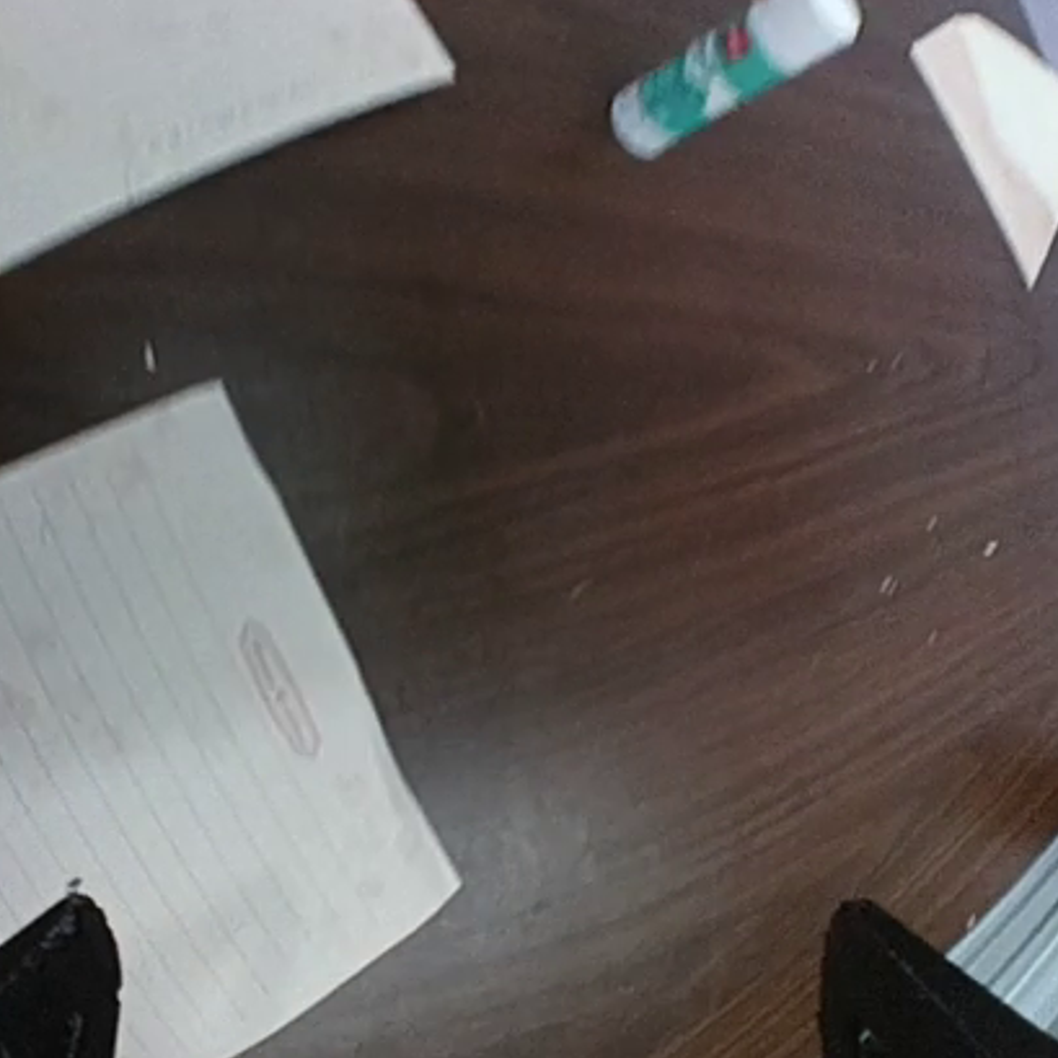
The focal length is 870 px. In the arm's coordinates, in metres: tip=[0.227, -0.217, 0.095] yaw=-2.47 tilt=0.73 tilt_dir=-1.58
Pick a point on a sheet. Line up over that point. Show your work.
Sheet: pixel (112, 29)
Spot straight below the gripper: (233, 791)
Offset right in the image ≈ -0.044 m
Offset up in the image ≈ 0.184 m
Image right, in the arm's axes = (cos(yaw), sin(yaw)) = (cos(-2.47), sin(-2.47)) = (-0.783, -0.622)
Image up, in the arm's axes = (-sin(yaw), cos(yaw)) = (0.622, -0.783)
Move = offset right · image right + offset up · image up = -0.044 · (-0.783, -0.622) + 0.184 · (0.622, -0.783) = (0.149, -0.117) m
New position = tip + move = (0.227, -0.217) + (0.149, -0.117) = (0.376, -0.334) m
Length of the move = √(0.149² + (-0.117)²) = 0.189 m
Lined up to begin with (within 0.02 m)? 0.189 ≥ 0.02, so no
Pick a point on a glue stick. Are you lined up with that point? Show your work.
Glue stick: pixel (795, 24)
Spot straight below the gripper: (233, 791)
Offset right in the image ≈ 0.126 m
Offset up in the image ≈ 0.204 m
Image right, in the arm's axes = (cos(yaw), sin(yaw)) = (cos(-2.47), sin(-2.47)) = (-0.783, -0.622)
Image up, in the arm's axes = (-sin(yaw), cos(yaw)) = (0.622, -0.783)
Move = offset right · image right + offset up · image up = 0.126 · (-0.783, -0.622) + 0.204 · (0.622, -0.783) = (0.028, -0.238) m
New position = tip + move = (0.227, -0.217) + (0.028, -0.238) = (0.255, -0.455) m
Length of the move = √(0.028² + (-0.238)²) = 0.240 m
Lined up (within 0.02 m)? 0.240 ≥ 0.02, so no
